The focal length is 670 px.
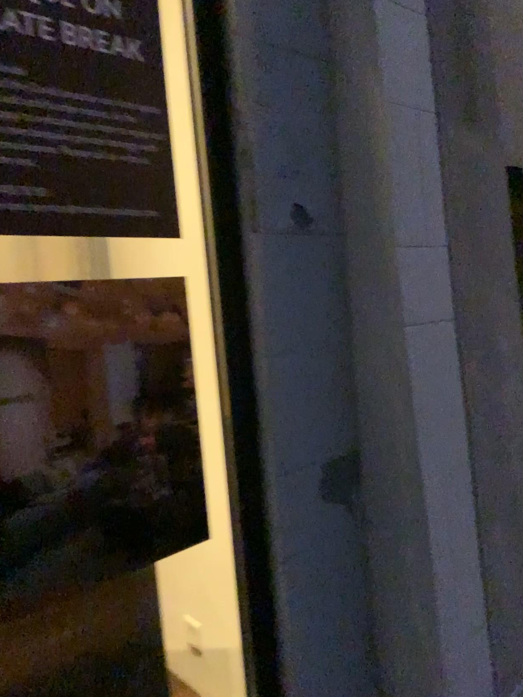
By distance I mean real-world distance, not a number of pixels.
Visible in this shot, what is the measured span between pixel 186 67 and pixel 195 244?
1.31ft

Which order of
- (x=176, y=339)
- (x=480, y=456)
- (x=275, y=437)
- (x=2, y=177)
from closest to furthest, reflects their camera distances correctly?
1. (x=2, y=177)
2. (x=176, y=339)
3. (x=275, y=437)
4. (x=480, y=456)

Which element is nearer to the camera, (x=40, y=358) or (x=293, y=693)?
(x=40, y=358)

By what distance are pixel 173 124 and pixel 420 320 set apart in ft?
2.63

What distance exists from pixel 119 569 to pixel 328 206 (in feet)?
3.32

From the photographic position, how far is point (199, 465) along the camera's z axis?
1690 mm

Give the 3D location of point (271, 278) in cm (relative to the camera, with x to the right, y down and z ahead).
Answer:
(2, -17, 163)

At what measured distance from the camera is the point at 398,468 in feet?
5.71

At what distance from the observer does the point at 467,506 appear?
1.89m

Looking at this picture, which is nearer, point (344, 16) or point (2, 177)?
point (2, 177)

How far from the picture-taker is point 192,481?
5.19 feet

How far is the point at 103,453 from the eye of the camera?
1.35 m

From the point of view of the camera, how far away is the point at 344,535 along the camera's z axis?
1.83 metres

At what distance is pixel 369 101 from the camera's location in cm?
170

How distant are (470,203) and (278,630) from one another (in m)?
1.35

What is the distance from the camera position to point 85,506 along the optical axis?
1313mm

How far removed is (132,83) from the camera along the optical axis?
55.0 inches

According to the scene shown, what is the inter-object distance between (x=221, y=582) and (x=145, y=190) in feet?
3.30

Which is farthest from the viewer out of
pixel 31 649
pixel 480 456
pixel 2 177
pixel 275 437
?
pixel 480 456

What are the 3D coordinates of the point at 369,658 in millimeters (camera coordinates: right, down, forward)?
(300, 859, 1870)

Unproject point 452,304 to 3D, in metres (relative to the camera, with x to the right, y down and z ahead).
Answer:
(0.55, -0.13, 1.94)

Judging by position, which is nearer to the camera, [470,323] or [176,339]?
[176,339]

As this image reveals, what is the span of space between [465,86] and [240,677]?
5.83 ft
